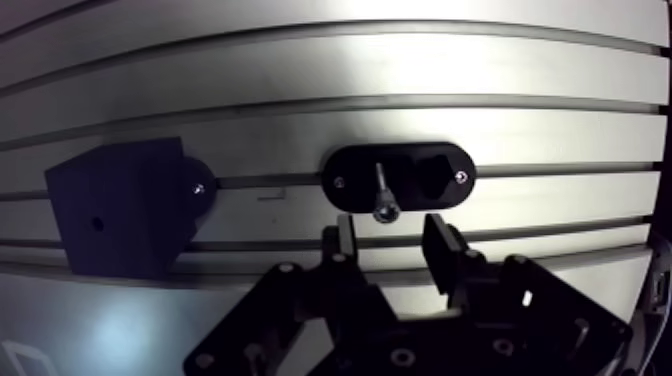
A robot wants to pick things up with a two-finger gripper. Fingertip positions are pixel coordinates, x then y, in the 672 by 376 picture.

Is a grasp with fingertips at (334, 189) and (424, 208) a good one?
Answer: Yes

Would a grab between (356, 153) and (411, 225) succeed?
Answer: Yes

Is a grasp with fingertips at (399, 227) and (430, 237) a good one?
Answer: No

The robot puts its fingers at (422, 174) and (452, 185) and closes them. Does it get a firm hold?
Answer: Yes

